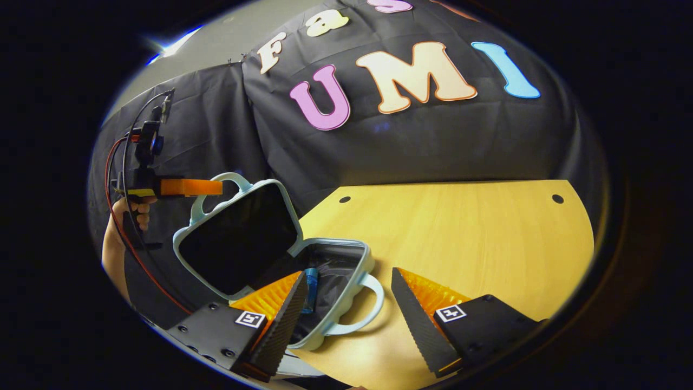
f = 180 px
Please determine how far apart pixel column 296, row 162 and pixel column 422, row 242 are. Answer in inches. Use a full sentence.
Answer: Pixel column 422, row 242 lies at a distance from pixel column 296, row 162 of about 30.6 inches.
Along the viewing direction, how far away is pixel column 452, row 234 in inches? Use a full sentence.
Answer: In this image, the depth of pixel column 452, row 234 is roughly 16.6 inches.
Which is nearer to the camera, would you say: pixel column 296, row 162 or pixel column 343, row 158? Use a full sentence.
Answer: Of pixel column 296, row 162 and pixel column 343, row 158, the one in front from the camera's view is pixel column 343, row 158.
